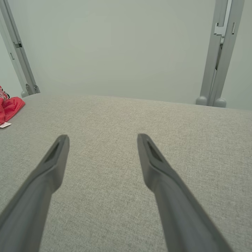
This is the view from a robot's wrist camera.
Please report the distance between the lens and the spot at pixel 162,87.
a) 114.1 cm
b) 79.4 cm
b
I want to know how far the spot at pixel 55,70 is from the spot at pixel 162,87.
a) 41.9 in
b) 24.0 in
b
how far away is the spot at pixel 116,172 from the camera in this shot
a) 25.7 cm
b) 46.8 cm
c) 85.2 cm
a
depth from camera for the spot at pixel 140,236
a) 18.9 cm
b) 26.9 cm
a
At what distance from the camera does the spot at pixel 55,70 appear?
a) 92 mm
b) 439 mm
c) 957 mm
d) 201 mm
c
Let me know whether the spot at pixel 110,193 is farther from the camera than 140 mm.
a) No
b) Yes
b
